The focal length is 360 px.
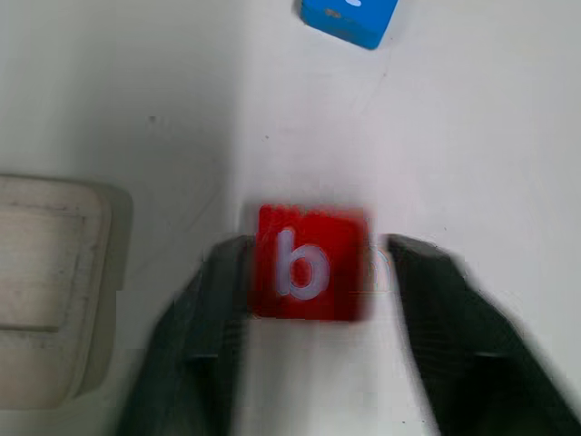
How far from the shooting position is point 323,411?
0.11 meters

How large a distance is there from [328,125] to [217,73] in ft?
0.14

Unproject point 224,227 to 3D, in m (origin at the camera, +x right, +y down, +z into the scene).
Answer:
(-0.020, 0.003, 0.116)

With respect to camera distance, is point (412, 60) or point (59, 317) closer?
point (59, 317)

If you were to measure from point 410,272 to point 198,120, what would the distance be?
0.08m

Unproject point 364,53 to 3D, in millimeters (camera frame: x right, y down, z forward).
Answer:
(29, -60, 130)

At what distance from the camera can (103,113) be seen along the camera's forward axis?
0.382 ft

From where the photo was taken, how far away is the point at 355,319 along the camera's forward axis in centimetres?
10.1

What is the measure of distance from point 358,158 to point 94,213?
85 mm

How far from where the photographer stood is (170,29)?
4.88 inches

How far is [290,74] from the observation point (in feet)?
0.41

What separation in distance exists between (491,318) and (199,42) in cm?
12.1

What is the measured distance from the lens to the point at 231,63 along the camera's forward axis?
12.5 cm

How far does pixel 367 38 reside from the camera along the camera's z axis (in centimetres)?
12.5

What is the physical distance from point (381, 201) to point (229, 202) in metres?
0.05

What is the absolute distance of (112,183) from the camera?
0.365 ft

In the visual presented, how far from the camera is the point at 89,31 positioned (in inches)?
4.74

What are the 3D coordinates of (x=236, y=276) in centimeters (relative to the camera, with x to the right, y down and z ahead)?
(-1.1, 1.3, 7.6)

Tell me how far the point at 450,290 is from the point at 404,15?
4.34 inches
